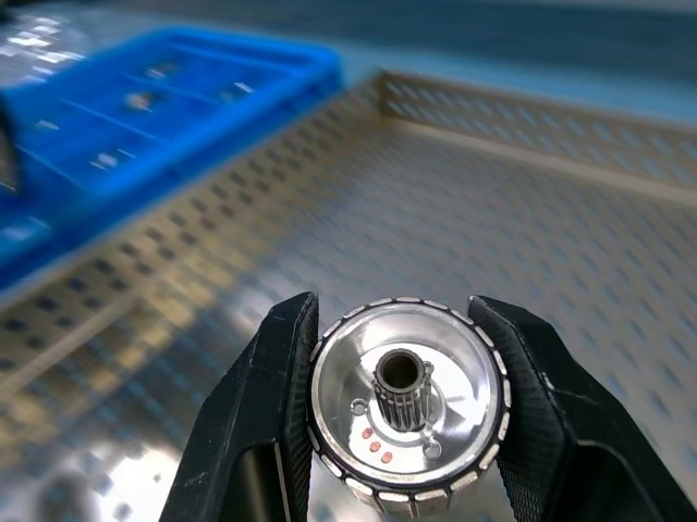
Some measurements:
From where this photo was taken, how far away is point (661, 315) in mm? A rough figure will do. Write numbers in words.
One hundred eighty-six millimetres

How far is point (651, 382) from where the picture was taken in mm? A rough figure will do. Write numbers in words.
One hundred sixty-seven millimetres

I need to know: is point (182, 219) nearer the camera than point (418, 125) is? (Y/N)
Y

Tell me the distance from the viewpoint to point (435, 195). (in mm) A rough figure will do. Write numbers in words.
Two hundred sixty-five millimetres

